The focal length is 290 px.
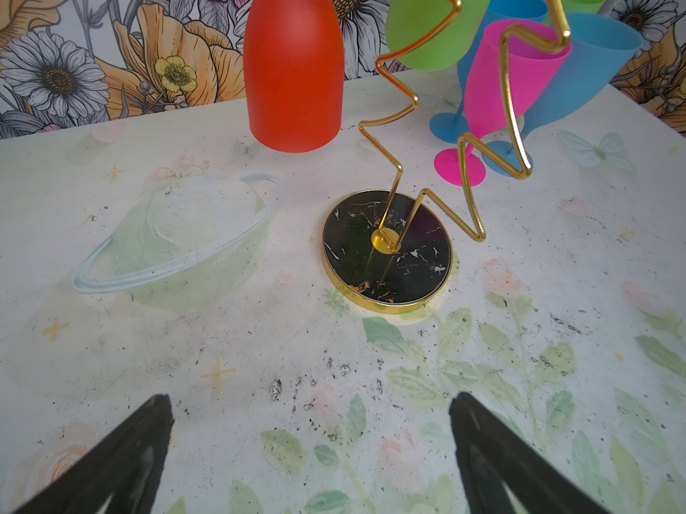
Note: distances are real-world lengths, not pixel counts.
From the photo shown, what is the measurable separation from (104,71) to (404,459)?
2.046 ft

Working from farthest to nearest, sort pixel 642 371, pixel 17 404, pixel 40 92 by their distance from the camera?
pixel 40 92, pixel 642 371, pixel 17 404

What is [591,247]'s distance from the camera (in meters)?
0.407

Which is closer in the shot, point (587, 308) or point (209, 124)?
point (587, 308)

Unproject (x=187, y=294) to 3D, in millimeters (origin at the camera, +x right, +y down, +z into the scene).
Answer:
(-179, 40, 314)

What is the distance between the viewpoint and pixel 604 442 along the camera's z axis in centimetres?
29.6

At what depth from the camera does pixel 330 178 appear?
0.420 meters

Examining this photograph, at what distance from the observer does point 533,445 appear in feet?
0.943

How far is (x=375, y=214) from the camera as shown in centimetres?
37.1

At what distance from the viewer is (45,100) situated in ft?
1.311

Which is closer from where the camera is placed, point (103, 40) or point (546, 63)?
point (546, 63)

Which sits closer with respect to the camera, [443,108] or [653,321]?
[653,321]

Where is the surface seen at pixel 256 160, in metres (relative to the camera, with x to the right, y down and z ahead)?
(-0.133, -0.138, 0.424)

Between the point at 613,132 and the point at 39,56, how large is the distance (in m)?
0.903

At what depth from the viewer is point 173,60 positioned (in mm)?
430

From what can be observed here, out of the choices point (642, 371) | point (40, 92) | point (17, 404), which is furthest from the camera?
point (40, 92)

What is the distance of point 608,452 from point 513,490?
31.4 cm

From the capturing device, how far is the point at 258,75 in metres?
0.198

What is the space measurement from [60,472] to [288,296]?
0.242 meters

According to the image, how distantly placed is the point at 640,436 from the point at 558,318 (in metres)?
0.108

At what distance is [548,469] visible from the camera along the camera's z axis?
0.070 meters

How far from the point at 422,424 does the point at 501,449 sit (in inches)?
9.10

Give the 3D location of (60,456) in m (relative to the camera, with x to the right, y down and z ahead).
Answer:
(-0.246, 0.163, 0.231)
